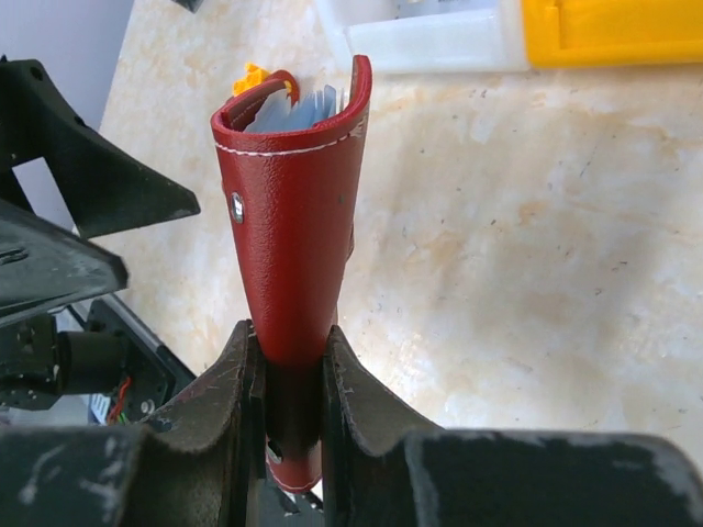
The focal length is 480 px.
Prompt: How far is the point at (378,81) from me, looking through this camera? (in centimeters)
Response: 31.7 cm

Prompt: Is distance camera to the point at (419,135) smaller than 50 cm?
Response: Yep

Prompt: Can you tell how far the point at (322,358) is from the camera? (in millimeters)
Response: 112 mm

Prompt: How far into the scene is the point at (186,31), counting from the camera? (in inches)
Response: 19.5 in

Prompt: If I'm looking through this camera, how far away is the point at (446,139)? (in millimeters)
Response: 280 mm

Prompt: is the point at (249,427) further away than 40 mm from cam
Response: Yep

